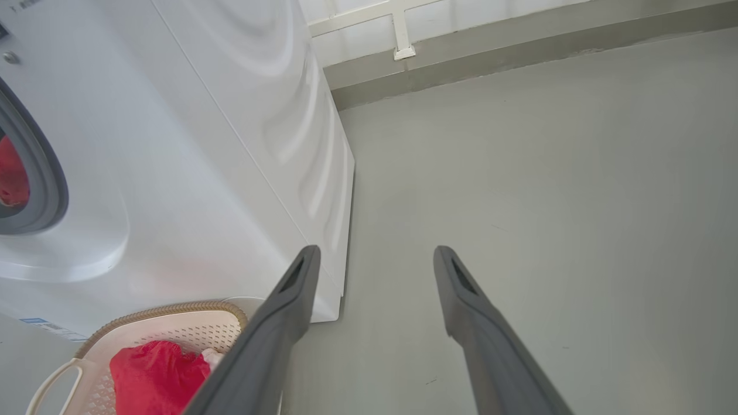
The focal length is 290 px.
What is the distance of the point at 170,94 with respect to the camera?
0.189 metres

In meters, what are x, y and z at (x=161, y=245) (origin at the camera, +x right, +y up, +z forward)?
(-0.215, -0.040, 0.292)

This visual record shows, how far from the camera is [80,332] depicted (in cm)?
48.6

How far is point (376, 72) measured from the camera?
2.914ft

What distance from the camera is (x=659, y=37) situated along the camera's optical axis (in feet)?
2.367

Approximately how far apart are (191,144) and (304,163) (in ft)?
0.634

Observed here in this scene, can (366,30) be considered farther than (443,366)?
Yes

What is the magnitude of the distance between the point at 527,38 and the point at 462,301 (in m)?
0.959

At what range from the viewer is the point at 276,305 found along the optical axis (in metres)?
0.075

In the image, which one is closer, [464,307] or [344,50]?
[464,307]

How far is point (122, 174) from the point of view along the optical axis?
0.223 meters

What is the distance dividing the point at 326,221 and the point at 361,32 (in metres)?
0.757

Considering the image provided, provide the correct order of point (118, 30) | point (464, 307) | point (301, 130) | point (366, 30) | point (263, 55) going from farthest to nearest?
1. point (366, 30)
2. point (301, 130)
3. point (263, 55)
4. point (118, 30)
5. point (464, 307)

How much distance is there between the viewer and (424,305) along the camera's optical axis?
430mm

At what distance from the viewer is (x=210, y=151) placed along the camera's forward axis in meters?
0.218

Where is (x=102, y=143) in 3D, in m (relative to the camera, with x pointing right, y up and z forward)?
(-0.194, 0.047, 0.202)

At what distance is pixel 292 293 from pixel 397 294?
0.398 meters

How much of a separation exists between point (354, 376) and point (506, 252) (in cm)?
29.1

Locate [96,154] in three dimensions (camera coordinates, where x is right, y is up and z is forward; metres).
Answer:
(-0.206, 0.040, 0.210)

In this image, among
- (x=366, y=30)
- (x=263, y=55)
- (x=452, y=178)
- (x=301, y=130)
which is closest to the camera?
(x=263, y=55)

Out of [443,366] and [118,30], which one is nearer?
[118,30]

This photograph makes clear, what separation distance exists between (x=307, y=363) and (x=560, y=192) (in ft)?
1.638

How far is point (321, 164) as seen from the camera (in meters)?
0.462
